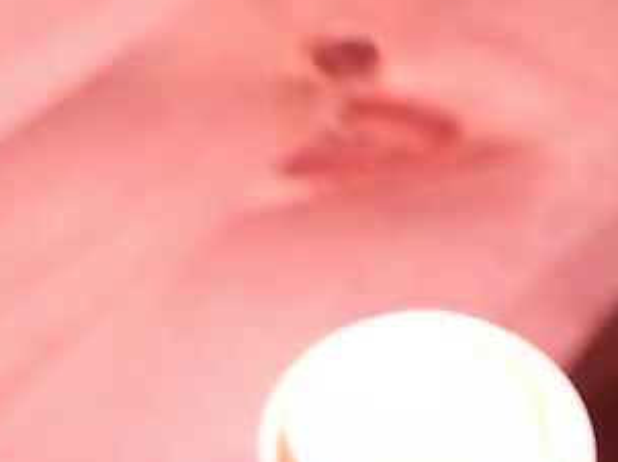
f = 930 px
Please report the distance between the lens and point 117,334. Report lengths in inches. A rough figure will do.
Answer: 6
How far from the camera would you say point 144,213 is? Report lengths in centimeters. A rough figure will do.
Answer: 16
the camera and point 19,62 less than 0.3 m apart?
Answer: Yes.
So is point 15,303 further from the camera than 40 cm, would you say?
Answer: No.
